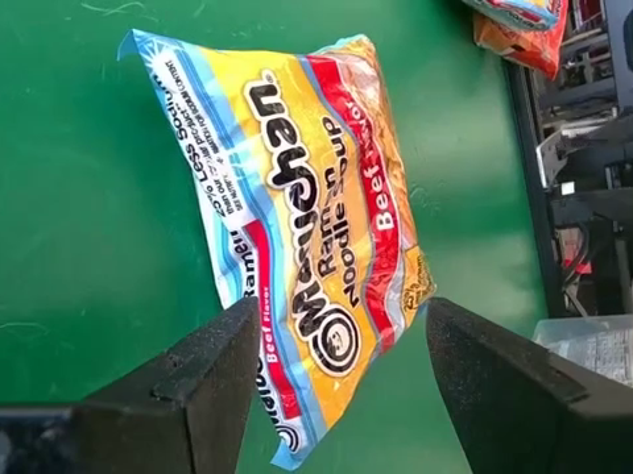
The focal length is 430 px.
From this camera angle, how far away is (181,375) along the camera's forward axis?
65mm

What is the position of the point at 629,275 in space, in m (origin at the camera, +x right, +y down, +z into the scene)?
(0.590, 0.073, 0.813)

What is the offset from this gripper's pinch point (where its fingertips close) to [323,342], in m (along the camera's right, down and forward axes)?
(-0.005, 0.014, 0.029)

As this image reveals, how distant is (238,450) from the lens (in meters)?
0.09

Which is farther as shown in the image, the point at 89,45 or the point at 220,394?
the point at 89,45

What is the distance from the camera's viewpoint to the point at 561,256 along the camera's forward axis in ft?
1.71

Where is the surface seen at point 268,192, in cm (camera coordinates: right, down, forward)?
(-1.4, -1.3, 12.5)

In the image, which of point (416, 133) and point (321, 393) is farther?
point (416, 133)

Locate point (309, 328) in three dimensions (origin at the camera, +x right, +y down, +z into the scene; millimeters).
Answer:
(-2, 29, 137)

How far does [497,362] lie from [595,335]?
43.3cm

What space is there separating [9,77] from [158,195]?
0.05 meters

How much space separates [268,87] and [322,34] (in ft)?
0.34

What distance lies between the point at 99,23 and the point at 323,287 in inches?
4.17

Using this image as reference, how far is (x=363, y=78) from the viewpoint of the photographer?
0.17m

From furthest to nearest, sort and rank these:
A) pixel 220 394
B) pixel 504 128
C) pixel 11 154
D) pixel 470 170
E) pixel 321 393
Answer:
pixel 504 128, pixel 470 170, pixel 321 393, pixel 11 154, pixel 220 394

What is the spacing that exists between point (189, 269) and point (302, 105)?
0.211 ft

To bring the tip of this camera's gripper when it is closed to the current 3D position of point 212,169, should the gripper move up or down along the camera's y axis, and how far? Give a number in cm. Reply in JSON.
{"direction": "up", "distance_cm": 3.9}

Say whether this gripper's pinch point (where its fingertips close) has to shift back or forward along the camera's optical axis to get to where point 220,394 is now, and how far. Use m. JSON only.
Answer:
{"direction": "back", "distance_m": 0.036}

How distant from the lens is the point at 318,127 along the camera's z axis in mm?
137

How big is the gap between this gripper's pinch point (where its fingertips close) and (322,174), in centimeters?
4.8

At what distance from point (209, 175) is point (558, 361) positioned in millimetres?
94

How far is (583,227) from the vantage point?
1.728ft

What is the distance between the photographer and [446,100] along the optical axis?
33.7 cm

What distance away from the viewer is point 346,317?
0.487ft

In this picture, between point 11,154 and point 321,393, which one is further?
point 321,393

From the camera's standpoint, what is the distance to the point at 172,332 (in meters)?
0.13

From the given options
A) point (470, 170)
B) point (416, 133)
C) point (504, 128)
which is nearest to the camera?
point (416, 133)
